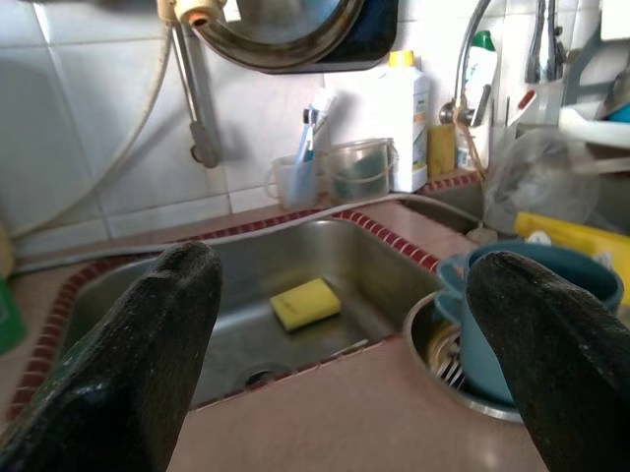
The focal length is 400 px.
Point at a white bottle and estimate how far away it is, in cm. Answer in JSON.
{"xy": [408, 84], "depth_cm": 60.6}
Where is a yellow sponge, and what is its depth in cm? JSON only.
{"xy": [311, 302], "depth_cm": 61.7}
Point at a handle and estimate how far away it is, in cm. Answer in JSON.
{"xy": [447, 302], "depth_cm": 29.4}
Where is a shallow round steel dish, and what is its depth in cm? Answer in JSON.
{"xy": [431, 338], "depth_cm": 30.4}
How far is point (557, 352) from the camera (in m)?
0.070
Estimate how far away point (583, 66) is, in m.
0.772
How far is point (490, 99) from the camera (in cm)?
70.6
